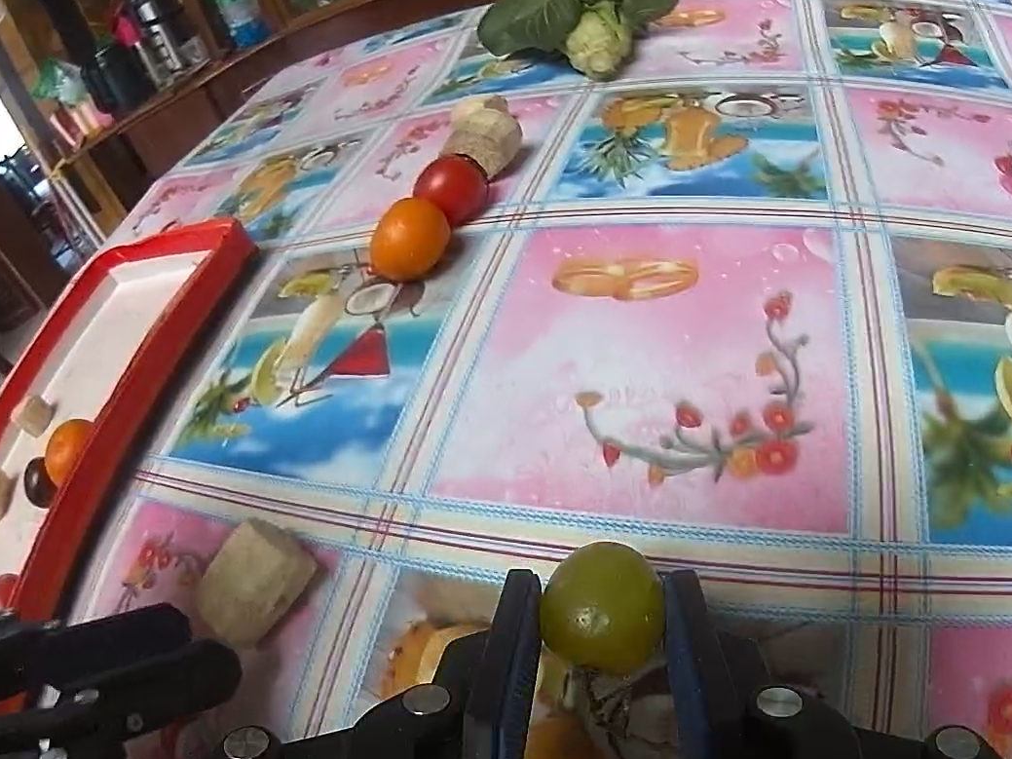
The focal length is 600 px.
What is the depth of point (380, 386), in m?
0.206
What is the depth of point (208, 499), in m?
0.193
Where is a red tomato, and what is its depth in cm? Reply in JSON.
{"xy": [455, 183], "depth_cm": 23.6}
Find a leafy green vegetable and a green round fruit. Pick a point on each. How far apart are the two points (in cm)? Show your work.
Leafy green vegetable: pixel (585, 2), depth ≈ 30.8 cm
Green round fruit: pixel (601, 609), depth ≈ 10.6 cm
Offset in the image plane ≈ 30.3 cm
Depth offset = 30.8 - 10.6 = 20.2 cm
Distance = √(offset in the image plane² + depth offset²) = √(30.3² + 20.2²) = 36.4 cm
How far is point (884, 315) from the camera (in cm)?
18.0
